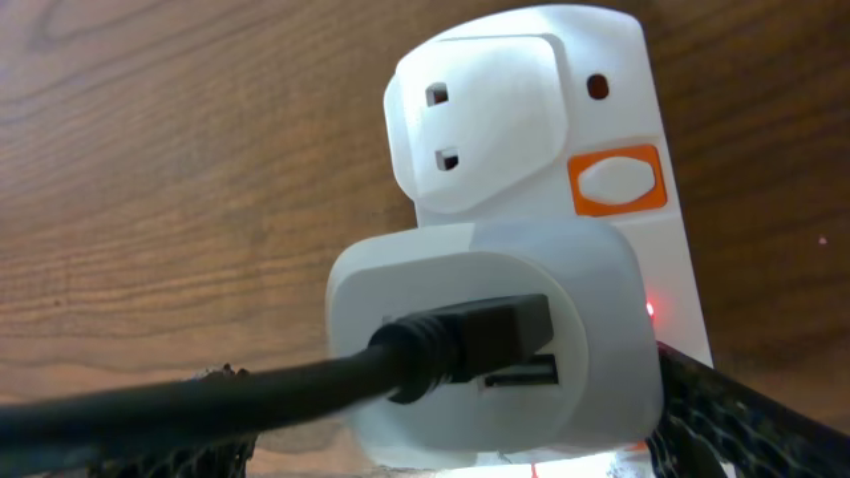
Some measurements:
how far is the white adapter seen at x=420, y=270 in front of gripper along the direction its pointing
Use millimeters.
5 millimeters
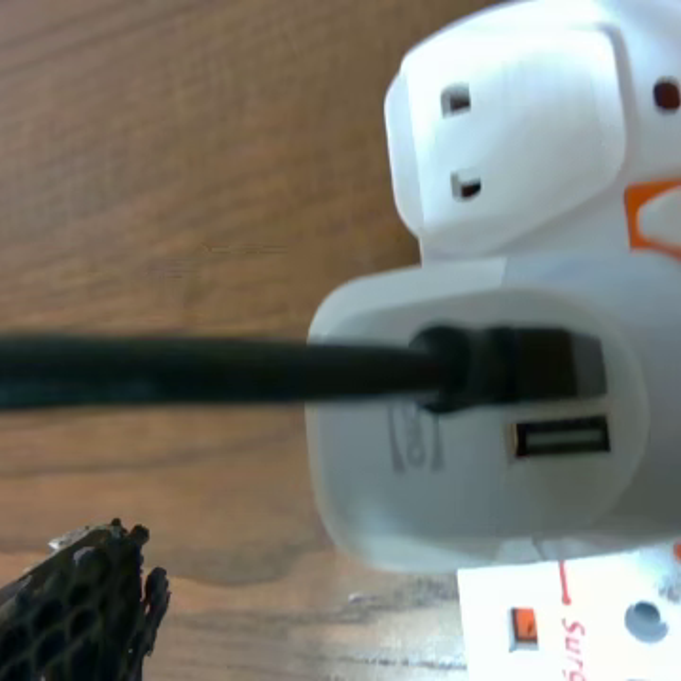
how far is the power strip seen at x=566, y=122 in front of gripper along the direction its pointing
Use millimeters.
55 millimeters
